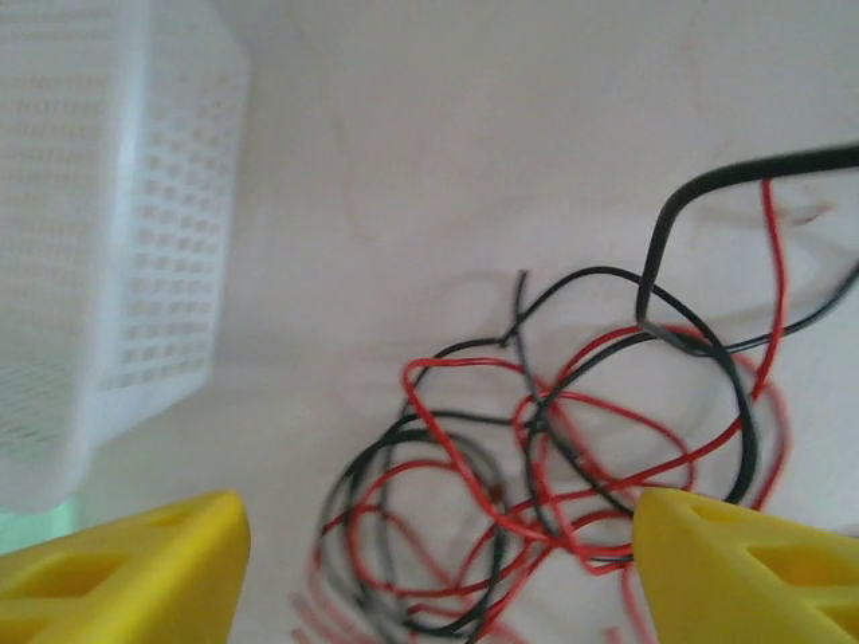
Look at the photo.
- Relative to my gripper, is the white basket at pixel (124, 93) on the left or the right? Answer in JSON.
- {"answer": "left"}
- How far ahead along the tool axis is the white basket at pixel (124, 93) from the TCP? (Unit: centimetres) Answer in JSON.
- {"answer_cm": 13.3}
